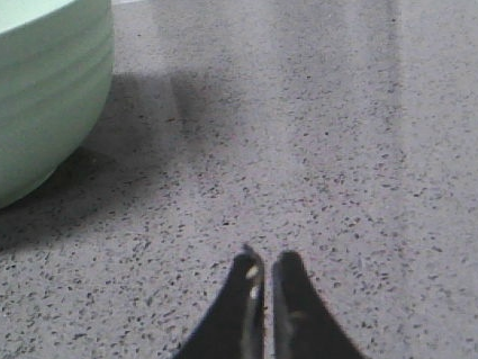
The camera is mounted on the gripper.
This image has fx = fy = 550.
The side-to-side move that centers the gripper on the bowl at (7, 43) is 0.10 metres left.
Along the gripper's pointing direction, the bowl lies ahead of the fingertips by 0.11 metres.
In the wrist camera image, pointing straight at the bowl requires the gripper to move up.
